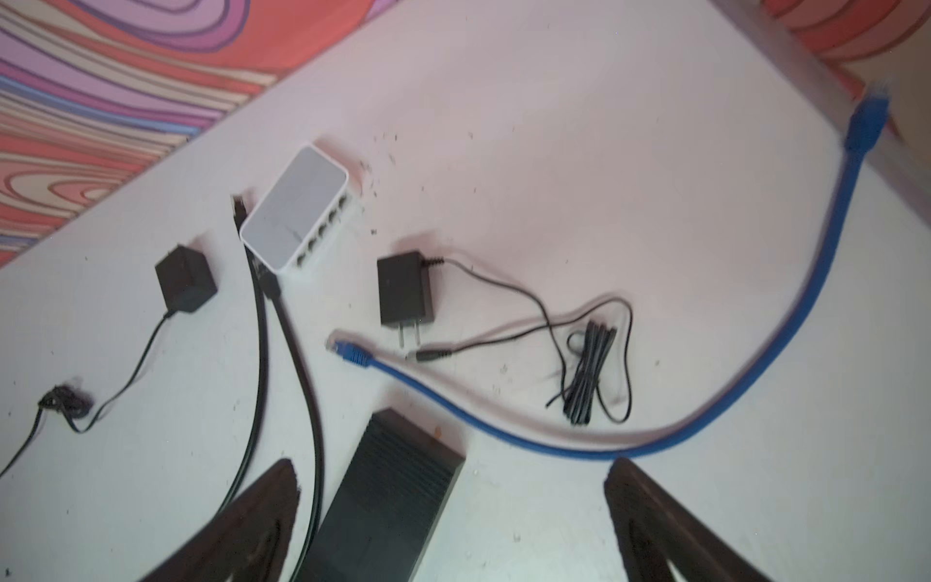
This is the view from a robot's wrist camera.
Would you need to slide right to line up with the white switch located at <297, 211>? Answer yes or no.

no

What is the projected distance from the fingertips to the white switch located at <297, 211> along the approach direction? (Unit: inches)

9 in ahead.

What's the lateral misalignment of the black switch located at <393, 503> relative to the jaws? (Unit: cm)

Maybe 3 cm to the left.

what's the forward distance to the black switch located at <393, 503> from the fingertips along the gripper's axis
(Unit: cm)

Around 7 cm to go.

